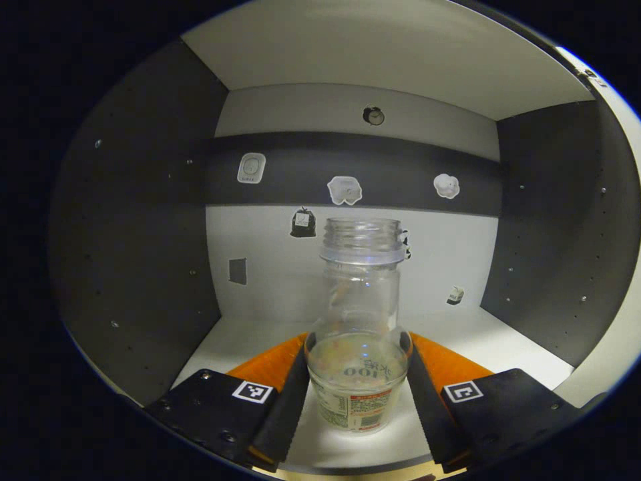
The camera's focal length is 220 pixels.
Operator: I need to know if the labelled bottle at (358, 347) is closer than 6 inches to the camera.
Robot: yes
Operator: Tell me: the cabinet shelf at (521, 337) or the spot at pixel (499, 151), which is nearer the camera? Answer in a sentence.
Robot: The nearer one is the cabinet shelf at (521, 337).
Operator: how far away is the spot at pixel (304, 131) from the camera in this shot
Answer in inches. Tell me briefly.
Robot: Approximately 10.4 inches.
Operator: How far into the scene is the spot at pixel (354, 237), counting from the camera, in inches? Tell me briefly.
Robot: Close to 4.1 inches.
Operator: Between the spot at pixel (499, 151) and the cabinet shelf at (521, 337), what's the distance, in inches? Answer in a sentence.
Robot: My estimate is 15.1 inches.
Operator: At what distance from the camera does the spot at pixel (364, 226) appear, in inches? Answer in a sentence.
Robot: The depth is 4.0 inches.
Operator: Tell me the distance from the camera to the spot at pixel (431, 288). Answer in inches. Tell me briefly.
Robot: Roughly 12.4 inches from the viewpoint.
